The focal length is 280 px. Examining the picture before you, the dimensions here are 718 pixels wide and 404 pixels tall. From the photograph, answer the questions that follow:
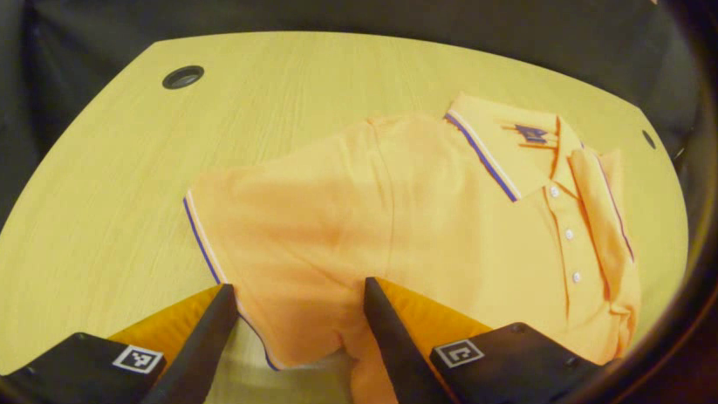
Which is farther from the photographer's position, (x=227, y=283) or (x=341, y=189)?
(x=341, y=189)

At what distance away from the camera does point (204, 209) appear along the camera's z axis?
0.555 feet

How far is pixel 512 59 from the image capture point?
0.420 metres

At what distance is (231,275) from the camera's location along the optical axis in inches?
5.93

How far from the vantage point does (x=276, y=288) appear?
0.501 ft

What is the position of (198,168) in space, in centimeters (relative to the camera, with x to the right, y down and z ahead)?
(-13.5, -2.9, 20.6)

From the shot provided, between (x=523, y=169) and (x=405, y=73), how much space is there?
20.0 centimetres

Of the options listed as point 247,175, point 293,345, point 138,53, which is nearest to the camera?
point 293,345

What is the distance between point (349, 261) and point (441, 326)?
3.26 inches

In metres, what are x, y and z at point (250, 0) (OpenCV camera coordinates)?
(-0.156, -0.368, 0.313)

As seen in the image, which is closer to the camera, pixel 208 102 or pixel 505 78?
pixel 208 102

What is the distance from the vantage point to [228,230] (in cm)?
16.6

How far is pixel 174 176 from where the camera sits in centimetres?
19.9

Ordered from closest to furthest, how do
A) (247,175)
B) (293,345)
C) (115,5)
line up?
(293,345) < (247,175) < (115,5)

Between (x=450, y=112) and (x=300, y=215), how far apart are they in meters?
0.206

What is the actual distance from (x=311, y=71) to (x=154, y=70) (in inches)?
9.57

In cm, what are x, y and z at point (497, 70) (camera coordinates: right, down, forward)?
(24.7, -22.9, 37.7)

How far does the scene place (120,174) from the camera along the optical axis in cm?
19.0

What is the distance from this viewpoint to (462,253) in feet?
0.602

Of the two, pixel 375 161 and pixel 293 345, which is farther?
pixel 375 161

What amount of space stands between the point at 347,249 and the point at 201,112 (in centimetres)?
21.9

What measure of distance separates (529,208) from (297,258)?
0.201 m

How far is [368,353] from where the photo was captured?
139mm
